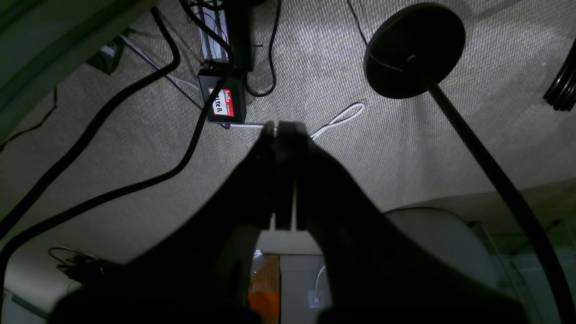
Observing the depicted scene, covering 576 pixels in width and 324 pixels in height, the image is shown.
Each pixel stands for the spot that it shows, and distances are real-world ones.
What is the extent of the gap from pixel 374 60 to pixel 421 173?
46.4 centimetres

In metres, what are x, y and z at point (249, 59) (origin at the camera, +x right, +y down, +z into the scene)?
(-0.087, -0.223, 0.536)

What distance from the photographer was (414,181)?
0.868m

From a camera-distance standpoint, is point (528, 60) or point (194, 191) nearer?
point (528, 60)

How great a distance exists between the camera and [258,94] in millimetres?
630

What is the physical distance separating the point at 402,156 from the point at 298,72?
0.441 meters

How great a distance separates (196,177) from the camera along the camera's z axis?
80.5 centimetres

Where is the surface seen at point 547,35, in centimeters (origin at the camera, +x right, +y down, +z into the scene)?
(55.8, -27.3, 52.0)

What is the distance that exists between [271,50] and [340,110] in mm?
238

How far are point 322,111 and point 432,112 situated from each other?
0.979ft

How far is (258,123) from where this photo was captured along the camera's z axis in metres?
0.692

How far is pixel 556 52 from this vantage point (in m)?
0.543

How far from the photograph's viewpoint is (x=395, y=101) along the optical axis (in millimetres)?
647

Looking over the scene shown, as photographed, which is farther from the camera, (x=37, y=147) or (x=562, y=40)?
(x=37, y=147)

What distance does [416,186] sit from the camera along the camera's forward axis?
2.928 feet

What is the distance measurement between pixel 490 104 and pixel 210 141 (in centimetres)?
75.6

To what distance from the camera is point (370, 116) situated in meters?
0.681

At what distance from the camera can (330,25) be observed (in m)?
0.521

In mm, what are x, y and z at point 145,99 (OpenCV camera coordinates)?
(-351, -155, 603)

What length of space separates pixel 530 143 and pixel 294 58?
2.471 ft
